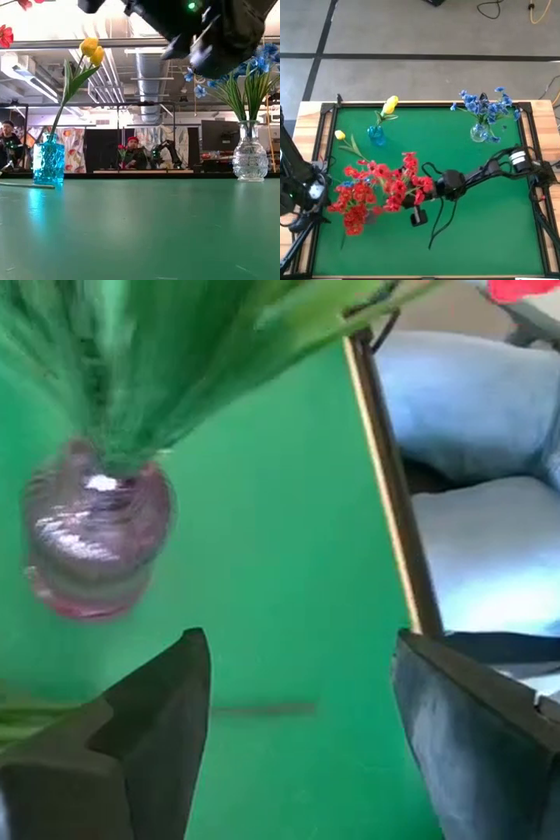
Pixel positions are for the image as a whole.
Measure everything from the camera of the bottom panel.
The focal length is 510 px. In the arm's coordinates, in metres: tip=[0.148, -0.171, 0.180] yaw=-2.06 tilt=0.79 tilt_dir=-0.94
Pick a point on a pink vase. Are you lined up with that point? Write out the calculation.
Pink vase: at (94, 536)
Going straight down, the gripper lands at: (144, 707)
Error right in the picture ≈ -0.040 m
Error up in the picture ≈ 0.056 m
Picture right, in the arm's axes = (cos(yaw), sin(yaw)) = (cos(-2.06), sin(-2.06)) = (-0.470, -0.883)
Picture up, in the arm's axes = (-sin(yaw), cos(yaw)) = (0.883, -0.470)
Move = error right × picture right + error up × picture up = -0.040 × (-0.470, -0.883) + 0.056 × (0.883, -0.470) = (0.068, 0.009) m
New position = tip + move = (0.148, -0.171) + (0.068, 0.009) = (0.216, -0.162) m
Distance to move = √(0.068² + 0.009²) = 0.069 m
Lined up (within 0.02 m)? 0.069 ≥ 0.02, so no
